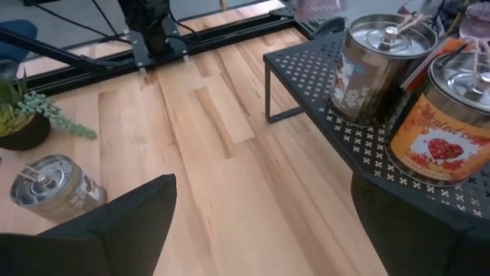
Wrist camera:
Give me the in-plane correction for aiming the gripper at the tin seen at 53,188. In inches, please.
left by 9.8, down by 4.4

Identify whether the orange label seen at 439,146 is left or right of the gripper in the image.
right

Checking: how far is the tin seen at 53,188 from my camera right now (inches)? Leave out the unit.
12.2

